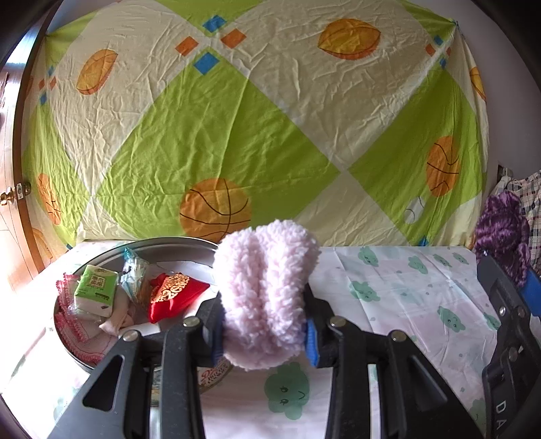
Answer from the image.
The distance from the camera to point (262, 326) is 8.2 centimetres.
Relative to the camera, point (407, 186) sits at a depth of 38.9 centimetres.
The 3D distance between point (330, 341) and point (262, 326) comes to 2.9 centimetres.
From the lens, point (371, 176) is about 38.5 centimetres away.
